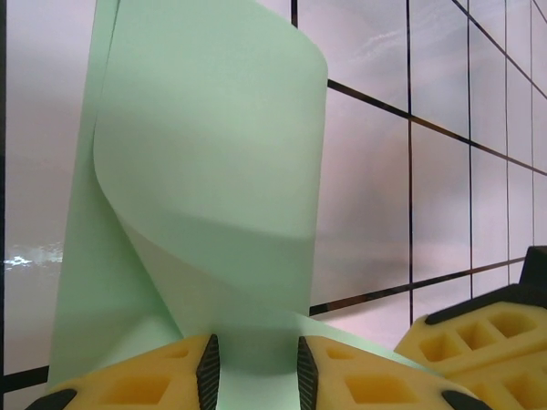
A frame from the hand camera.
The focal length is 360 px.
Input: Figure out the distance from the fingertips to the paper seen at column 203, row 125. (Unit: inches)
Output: 2.8
